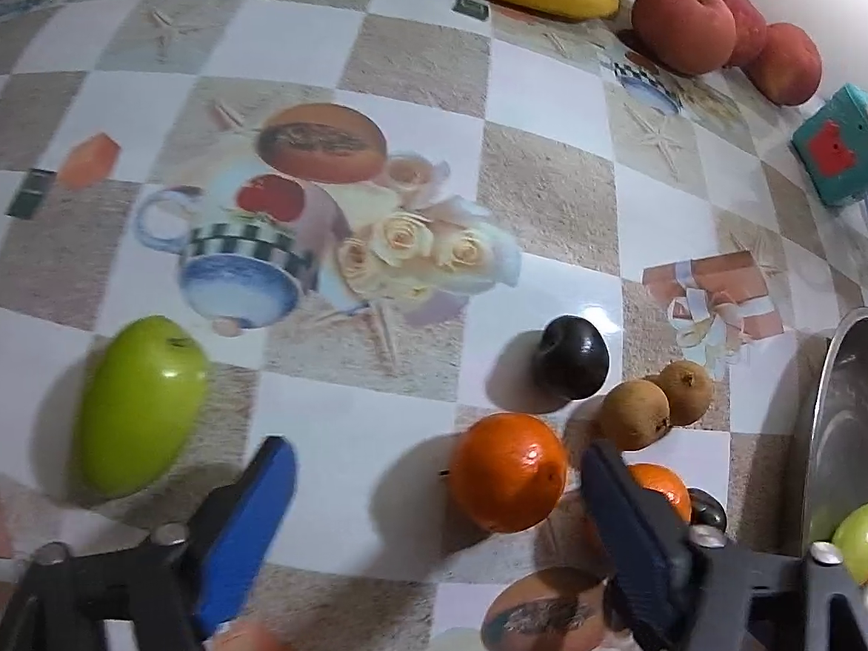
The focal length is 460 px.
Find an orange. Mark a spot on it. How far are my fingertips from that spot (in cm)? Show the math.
Where the fingertips would meet: pixel (432, 437), depth ≈ 13.1 cm
Orange: pixel (506, 478), depth ≈ 11.7 cm
Ahead = object depth - fingertip depth = 11.7 - 13.1 = -1.4 cm
Right of the fingertips ≈ 2.0 cm
Down from the fingertips ≈ 0.9 cm
Distance = √(ahead² + right² + down²) = √((-1.4)² + 2.0² + 0.9²) = 2.6 cm
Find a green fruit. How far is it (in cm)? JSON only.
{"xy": [139, 407], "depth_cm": 9.9}
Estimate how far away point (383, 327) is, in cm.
15.4
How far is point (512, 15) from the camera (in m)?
0.222
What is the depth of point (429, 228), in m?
0.168
